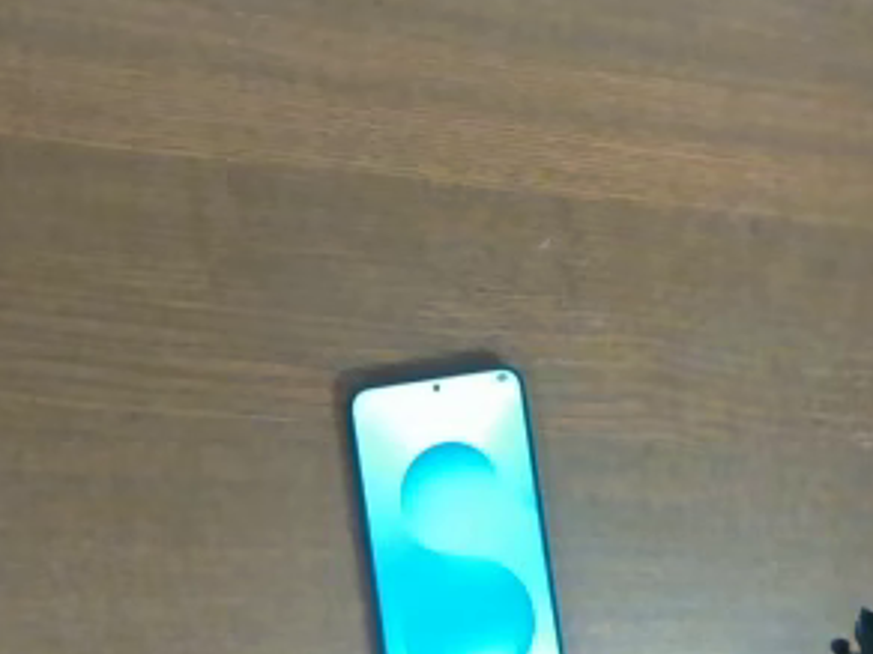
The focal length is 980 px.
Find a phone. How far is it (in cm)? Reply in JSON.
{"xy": [440, 428], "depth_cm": 39.8}
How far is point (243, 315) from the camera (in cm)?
39.5
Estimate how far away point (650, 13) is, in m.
0.46
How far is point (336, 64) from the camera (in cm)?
41.5
